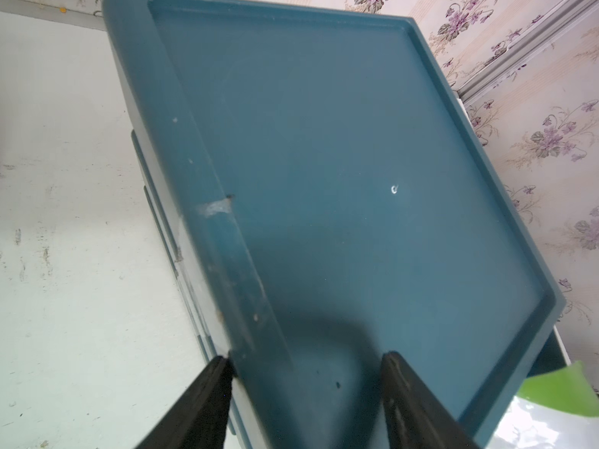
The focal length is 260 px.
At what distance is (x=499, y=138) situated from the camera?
63.3cm

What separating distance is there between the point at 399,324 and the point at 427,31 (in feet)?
1.956

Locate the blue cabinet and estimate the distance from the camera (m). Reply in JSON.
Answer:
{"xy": [341, 153], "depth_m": 0.121}

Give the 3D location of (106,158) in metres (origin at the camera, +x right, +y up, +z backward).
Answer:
(-0.202, 0.065, -0.277)

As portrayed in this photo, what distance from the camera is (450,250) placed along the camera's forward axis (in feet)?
0.446

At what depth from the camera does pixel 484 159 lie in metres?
0.169

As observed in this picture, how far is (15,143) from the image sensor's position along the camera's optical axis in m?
0.251

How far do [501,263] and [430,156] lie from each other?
2.93 inches

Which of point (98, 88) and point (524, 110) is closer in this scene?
point (98, 88)

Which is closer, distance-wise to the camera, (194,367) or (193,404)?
(193,404)

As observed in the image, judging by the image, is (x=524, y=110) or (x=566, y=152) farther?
(x=524, y=110)

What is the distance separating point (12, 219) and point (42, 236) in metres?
0.026

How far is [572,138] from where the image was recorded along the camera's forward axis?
52.2 centimetres

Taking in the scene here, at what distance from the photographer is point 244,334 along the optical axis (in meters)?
0.078

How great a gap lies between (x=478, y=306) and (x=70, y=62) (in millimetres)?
436

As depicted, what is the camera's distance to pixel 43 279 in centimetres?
23.0

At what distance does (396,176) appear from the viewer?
0.133m

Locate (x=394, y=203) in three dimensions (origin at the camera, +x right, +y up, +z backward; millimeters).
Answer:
(48, 10, -127)
